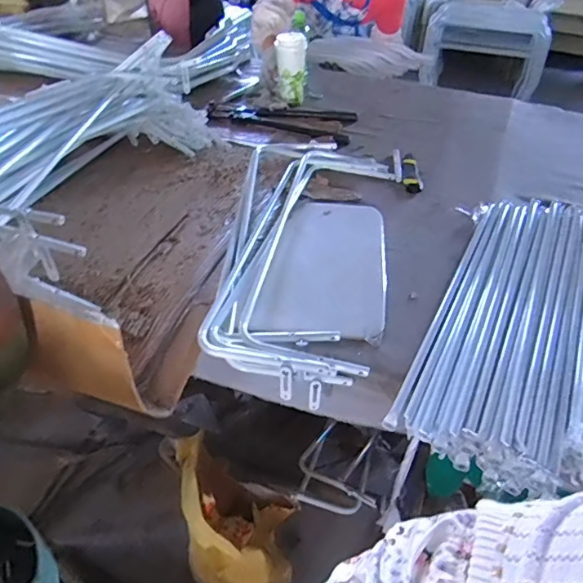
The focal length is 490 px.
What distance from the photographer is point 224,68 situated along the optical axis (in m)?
1.708

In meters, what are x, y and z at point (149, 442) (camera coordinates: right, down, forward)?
(-0.429, 0.457, 1.502)

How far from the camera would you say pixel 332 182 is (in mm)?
1128

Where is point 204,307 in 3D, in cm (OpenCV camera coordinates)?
(-14.4, 2.6, 82.3)

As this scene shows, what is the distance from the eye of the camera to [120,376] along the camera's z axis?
0.603 metres

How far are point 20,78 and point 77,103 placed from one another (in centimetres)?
63.0

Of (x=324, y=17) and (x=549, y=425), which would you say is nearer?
(x=549, y=425)

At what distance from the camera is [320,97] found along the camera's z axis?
151.8 cm

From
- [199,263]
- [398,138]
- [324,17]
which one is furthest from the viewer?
[324,17]

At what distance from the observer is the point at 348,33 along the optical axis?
82.80 inches

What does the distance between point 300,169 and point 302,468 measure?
0.687 m

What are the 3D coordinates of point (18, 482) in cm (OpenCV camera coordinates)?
(-75.6, 52.8, 139.0)

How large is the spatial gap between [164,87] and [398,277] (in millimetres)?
737

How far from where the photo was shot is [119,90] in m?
1.175

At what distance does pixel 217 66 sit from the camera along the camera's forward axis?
1.635 meters

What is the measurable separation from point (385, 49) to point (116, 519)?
6.148 feet

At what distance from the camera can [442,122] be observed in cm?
131.9

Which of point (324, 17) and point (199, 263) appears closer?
point (199, 263)

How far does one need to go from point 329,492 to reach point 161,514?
20.10 inches

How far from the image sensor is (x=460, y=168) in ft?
4.004

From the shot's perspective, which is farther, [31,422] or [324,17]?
[324,17]

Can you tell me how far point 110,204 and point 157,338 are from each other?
1.341 ft

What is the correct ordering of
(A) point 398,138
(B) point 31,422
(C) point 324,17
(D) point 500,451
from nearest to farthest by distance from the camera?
1. (D) point 500,451
2. (A) point 398,138
3. (B) point 31,422
4. (C) point 324,17
